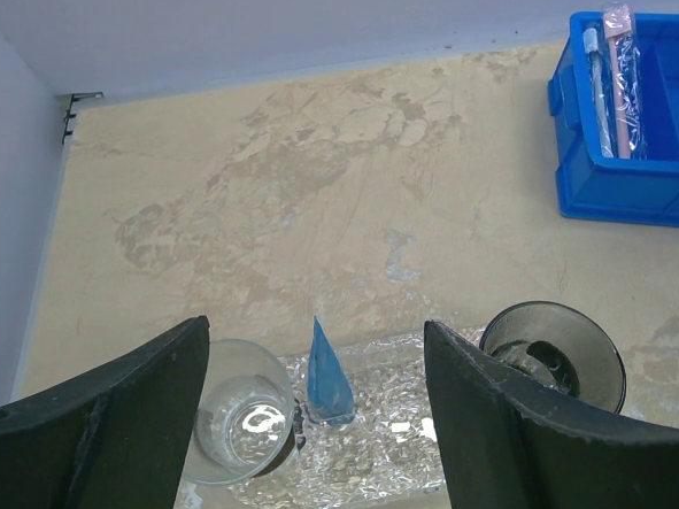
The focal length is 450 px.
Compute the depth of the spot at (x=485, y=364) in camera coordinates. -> Approximately 0.104 m.
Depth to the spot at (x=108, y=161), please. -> About 0.505 m from the camera.
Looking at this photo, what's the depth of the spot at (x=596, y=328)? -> Maybe 0.263 m.
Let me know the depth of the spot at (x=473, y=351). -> 0.114 m, roughly.
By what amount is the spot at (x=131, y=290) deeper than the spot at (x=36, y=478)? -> Approximately 0.362 m.
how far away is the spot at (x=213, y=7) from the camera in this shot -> Close to 0.498 m.
